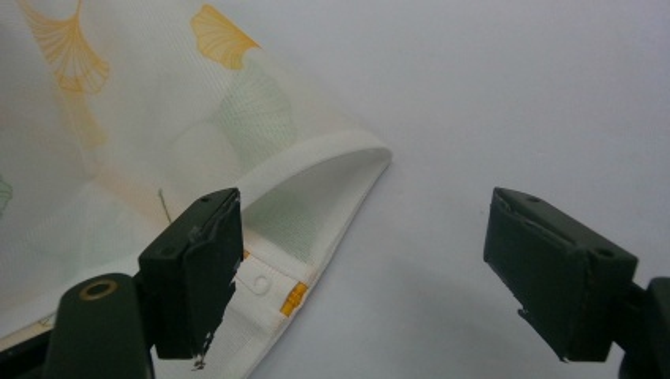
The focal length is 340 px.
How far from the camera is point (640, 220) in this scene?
0.137m

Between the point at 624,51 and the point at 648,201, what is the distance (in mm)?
97

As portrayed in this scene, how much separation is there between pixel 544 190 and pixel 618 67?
0.095m

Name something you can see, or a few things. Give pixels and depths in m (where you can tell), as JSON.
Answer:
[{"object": "cloth", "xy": [316, 190]}, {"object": "bare mat", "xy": [512, 101], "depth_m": 0.174}]

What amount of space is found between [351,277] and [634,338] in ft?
0.291

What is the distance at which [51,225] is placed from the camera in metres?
0.150

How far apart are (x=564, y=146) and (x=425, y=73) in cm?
7.8

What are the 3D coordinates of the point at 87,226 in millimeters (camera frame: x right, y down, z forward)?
(-112, 17, 154)

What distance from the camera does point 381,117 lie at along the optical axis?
175mm

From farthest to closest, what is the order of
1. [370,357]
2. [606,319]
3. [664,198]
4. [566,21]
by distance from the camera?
1. [566,21]
2. [664,198]
3. [370,357]
4. [606,319]

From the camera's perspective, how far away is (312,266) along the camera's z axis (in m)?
0.138

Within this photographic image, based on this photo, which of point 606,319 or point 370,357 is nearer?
point 606,319

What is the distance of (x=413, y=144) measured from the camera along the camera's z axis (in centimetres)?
16.6

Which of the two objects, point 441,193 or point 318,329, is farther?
point 441,193

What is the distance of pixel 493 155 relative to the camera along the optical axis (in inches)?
6.25

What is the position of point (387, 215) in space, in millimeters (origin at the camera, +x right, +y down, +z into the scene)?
(23, 11, 148)

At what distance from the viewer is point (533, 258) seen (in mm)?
77

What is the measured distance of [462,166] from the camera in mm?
157
